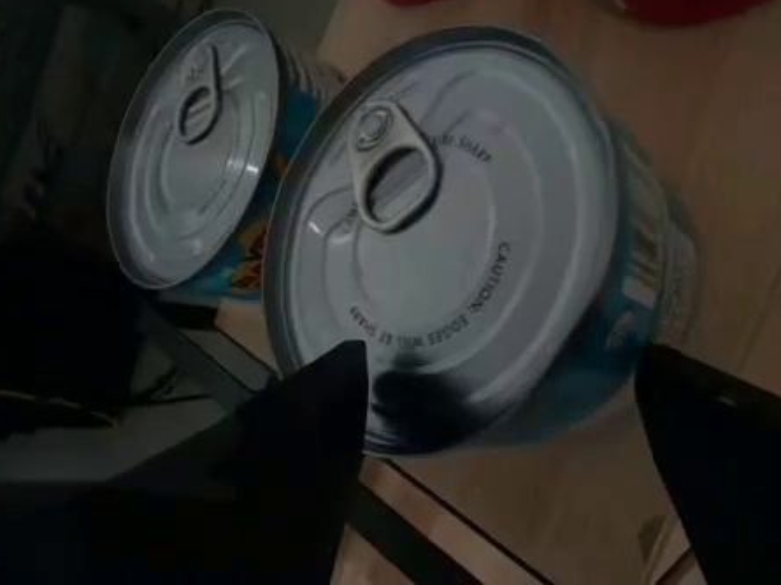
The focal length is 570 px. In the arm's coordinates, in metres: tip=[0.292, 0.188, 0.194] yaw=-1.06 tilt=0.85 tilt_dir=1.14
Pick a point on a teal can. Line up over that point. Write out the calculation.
Teal can: pixel (457, 241)
Where the gripper would land: (512, 373)
Gap right in the image: about -0.002 m
Gap up in the image: about 0.022 m
Image right, in the arm's axes = (cos(yaw), sin(yaw)) = (cos(-1.06), sin(-1.06)) = (0.489, -0.872)
Image up, in the arm's axes = (-sin(yaw), cos(yaw)) = (0.872, 0.489)
Move = gap right * image right + gap up * image up = -0.002 * (0.489, -0.872) + 0.022 * (0.872, 0.489) = (0.018, 0.013) m
New position = tip + move = (0.292, 0.188) + (0.018, 0.013) = (0.310, 0.201) m
Distance to move = sqrt(0.018^2 + 0.013^2) = 0.022 m
Lined up before the move (within 0.02 m)? 0.022 >= 0.02, so no
